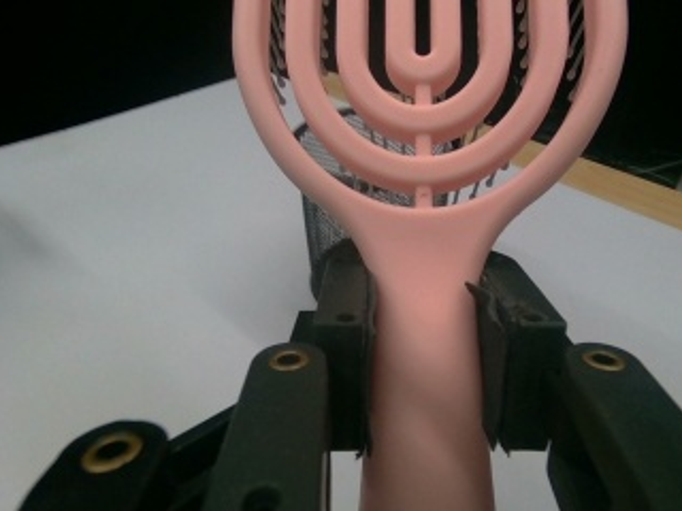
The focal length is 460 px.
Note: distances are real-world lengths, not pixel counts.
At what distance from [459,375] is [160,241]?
0.301m

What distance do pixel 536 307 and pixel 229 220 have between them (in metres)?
0.311

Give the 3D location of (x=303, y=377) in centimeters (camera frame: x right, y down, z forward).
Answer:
(-0.5, 1.7, 6.6)

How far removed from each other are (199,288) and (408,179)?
236 millimetres

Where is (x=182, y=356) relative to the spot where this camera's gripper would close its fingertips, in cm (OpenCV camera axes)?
(-10.5, 4.9, 15.2)

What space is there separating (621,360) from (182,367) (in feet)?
0.765

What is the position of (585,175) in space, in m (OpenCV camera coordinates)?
(0.235, -0.077, 0.427)

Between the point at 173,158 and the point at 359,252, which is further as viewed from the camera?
the point at 173,158

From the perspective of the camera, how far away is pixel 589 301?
280mm

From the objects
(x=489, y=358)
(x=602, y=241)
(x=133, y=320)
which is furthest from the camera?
(x=602, y=241)

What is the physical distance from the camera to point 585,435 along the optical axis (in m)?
0.058

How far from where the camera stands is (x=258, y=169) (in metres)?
0.423

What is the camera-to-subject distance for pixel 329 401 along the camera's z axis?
0.065m

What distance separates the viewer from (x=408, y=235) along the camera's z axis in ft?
0.306

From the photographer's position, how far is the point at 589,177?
16.64 inches

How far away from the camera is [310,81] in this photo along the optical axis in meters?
0.104

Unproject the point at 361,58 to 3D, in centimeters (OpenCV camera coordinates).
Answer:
(0.5, -4.6, 10.7)

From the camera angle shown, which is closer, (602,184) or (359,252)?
(359,252)

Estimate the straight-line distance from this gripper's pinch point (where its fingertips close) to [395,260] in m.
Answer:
0.020

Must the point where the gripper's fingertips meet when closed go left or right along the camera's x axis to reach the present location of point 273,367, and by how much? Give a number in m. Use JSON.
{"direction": "left", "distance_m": 0.028}

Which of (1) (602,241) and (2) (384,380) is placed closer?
(2) (384,380)

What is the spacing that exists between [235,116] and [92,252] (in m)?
0.239

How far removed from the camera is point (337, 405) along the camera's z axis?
7.5 cm

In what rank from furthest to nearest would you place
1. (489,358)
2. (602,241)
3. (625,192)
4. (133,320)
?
(625,192)
(602,241)
(133,320)
(489,358)

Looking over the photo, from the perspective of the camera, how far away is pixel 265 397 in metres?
0.062

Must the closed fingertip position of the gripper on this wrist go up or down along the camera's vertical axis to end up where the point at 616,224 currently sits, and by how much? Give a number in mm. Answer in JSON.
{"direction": "up", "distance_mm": 30}
